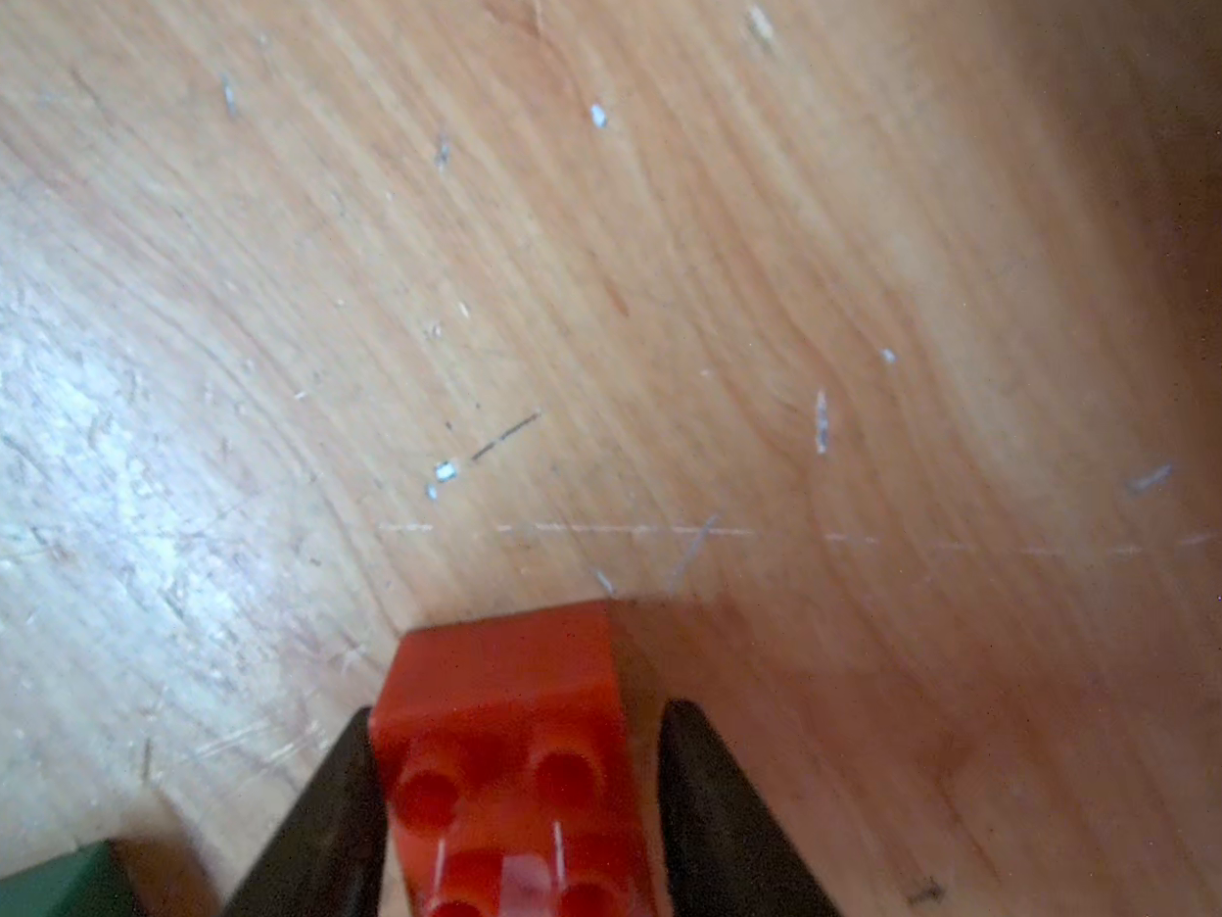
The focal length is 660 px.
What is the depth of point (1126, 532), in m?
0.10
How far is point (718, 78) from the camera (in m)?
0.09
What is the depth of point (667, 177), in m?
0.09
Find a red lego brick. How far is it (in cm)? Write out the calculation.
Location: (498, 718)
Endpoints: (391, 827), (633, 784)
Span in the image = √((633 − 391)² + (827 − 784)²) = 246 px
Actual span ≈ 2.9 cm
Depth = focal length × actual span / span in the image = 660 × 2.9 / 246 = 7.8 cm
